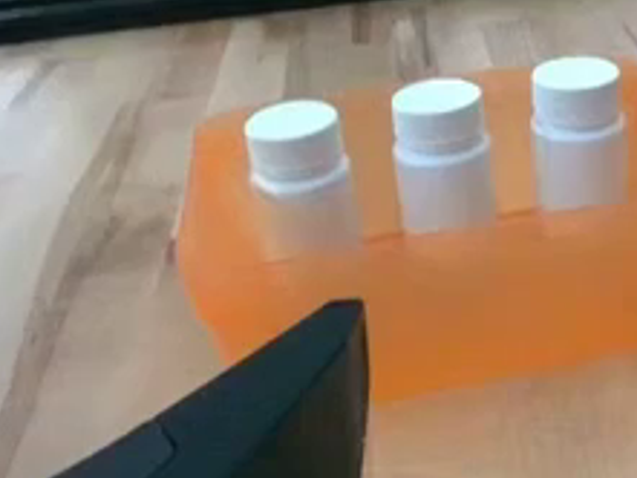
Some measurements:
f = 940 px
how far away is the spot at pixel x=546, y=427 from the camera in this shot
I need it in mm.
313 mm
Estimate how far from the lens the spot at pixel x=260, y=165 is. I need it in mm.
358 mm
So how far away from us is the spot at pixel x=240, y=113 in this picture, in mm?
388 mm
